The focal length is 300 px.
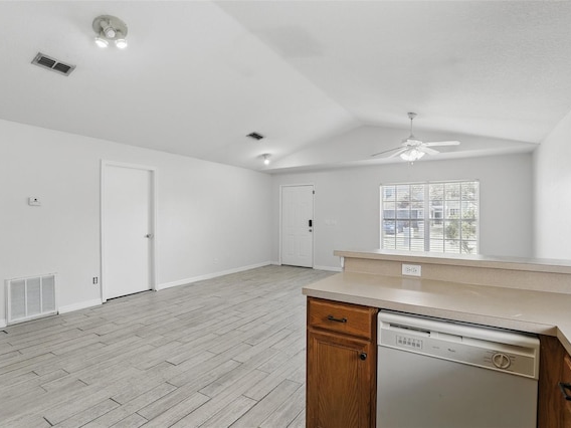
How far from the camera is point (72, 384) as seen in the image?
2407mm

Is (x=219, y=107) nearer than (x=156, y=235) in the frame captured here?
Yes

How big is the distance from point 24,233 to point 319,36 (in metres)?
4.07

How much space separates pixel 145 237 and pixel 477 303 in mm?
5004

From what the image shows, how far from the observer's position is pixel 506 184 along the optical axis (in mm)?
5270

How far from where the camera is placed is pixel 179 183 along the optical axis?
5.66 m

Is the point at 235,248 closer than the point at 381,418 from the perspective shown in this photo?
No

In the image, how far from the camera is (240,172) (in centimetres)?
700

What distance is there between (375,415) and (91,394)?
2.04 m

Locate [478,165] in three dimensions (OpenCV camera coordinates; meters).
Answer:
(3.54, -0.89, 5.49)

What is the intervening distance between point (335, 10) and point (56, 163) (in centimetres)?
395

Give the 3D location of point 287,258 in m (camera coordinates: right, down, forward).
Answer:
(0.05, 1.14, 7.76)

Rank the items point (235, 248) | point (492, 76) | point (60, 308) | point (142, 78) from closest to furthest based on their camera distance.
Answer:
point (492, 76), point (142, 78), point (60, 308), point (235, 248)

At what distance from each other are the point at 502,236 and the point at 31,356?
22.1ft

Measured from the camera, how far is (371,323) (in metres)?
1.53

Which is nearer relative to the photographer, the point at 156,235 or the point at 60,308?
the point at 60,308

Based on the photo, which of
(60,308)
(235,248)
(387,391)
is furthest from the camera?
(235,248)

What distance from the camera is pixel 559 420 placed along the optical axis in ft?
3.61

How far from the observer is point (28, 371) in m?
2.62

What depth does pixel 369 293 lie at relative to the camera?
1.62 metres

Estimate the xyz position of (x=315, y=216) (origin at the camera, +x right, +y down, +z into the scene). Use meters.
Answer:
(0.72, 0.06, 7.30)

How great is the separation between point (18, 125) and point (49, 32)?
5.89 feet

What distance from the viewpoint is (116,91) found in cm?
350
